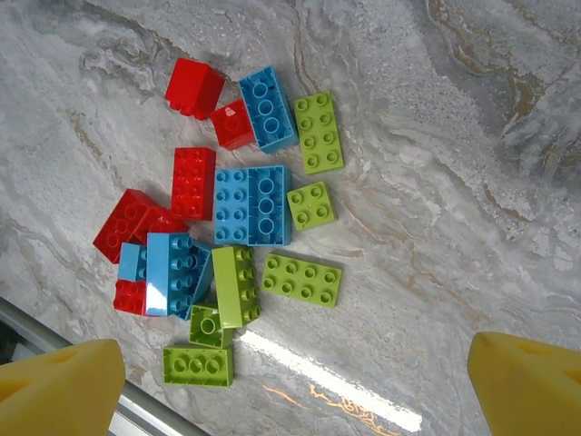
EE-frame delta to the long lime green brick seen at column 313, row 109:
18 millimetres right, 29 millimetres up and 232 millimetres forward
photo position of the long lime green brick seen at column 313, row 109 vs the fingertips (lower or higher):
higher
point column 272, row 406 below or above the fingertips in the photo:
below
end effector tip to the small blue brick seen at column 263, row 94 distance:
240 millimetres
